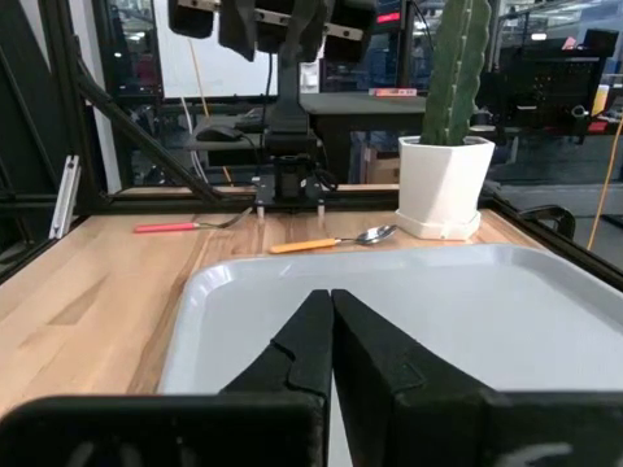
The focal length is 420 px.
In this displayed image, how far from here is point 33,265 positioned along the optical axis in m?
0.55

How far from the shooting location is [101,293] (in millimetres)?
480

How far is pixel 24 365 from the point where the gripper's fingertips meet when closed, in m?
0.38

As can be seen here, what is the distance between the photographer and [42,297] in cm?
46.8

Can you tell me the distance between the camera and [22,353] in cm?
37.3

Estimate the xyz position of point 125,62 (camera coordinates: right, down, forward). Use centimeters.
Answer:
(-155.1, -142.1, 339.3)

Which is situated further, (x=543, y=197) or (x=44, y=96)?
(x=543, y=197)

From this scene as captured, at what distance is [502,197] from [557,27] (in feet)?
12.01

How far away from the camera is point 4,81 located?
8.574 ft

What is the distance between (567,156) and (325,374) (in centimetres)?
453.1

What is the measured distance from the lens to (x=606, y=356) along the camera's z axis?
0.39 m

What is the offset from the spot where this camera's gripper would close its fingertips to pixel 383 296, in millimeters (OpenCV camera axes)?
(77, 54, 377)

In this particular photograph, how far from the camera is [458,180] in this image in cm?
60.8

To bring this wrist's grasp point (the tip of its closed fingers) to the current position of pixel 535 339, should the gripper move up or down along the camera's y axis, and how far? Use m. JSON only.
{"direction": "down", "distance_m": 0.084}

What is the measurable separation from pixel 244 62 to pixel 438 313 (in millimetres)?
3092

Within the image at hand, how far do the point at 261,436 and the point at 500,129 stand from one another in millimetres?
2639

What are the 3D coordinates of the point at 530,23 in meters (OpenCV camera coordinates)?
(1.834, -1.761, 3.551)

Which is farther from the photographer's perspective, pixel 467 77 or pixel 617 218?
pixel 617 218

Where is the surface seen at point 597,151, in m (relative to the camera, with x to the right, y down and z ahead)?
(2.606, -0.752, 3.884)

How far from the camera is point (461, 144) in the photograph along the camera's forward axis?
2.070 ft

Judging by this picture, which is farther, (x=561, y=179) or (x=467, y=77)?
(x=561, y=179)

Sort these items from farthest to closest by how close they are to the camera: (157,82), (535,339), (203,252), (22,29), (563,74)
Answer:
(157,82) → (22,29) → (563,74) → (203,252) → (535,339)

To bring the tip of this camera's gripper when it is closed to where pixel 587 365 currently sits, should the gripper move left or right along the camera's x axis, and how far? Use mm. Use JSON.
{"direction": "right", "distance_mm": 236}

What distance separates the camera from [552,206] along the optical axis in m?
0.67

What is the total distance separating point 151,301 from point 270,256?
179 mm

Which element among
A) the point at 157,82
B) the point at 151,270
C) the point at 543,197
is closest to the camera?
the point at 151,270

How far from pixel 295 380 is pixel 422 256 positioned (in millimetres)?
533
